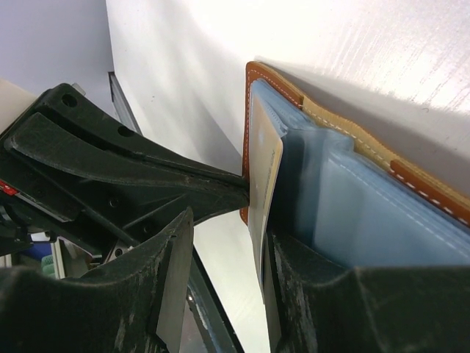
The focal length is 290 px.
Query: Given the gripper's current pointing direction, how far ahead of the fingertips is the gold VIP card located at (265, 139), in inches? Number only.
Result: 0.2
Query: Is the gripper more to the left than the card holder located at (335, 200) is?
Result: yes
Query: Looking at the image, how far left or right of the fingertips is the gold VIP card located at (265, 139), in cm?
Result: right 1.7
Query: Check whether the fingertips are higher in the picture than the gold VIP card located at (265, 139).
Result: no
